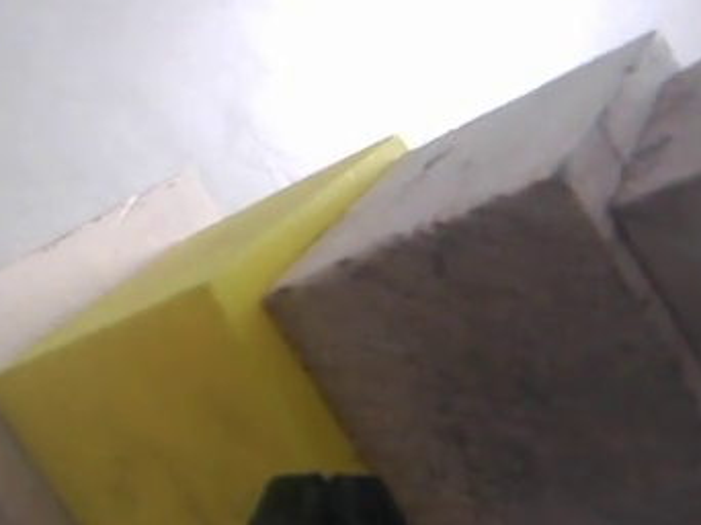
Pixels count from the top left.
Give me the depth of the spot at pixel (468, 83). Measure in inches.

Somewhere near 19.4 in.

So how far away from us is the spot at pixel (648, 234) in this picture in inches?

4.4 in from the camera.

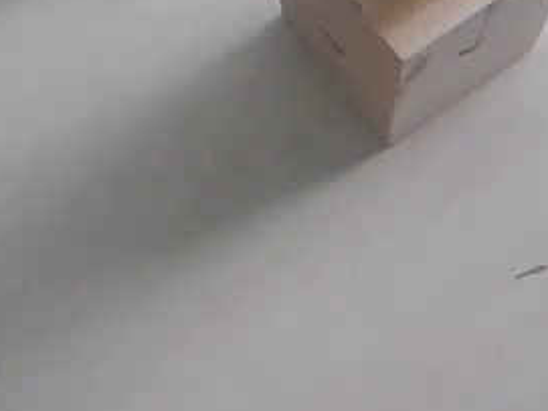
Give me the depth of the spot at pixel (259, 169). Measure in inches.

Somewhere near 16.6 in.

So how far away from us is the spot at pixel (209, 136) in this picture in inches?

16.8 in from the camera.

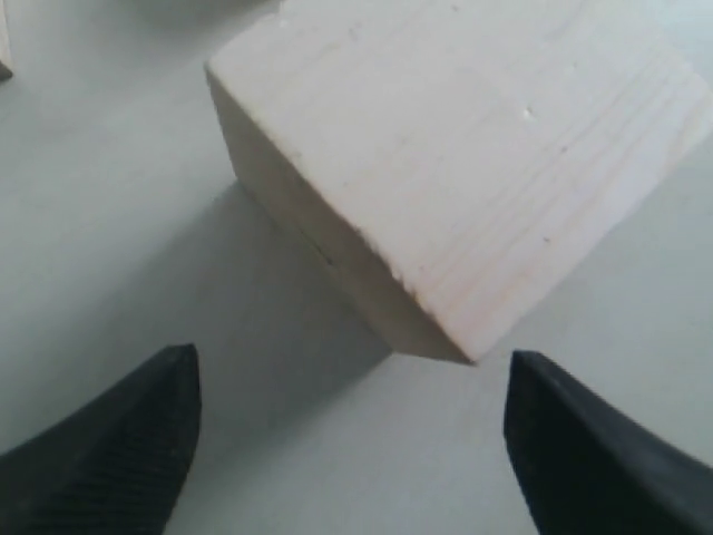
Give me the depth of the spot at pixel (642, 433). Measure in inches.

Somewhere near 3.4 in.

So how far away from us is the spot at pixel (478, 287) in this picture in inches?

4.0 in from the camera.

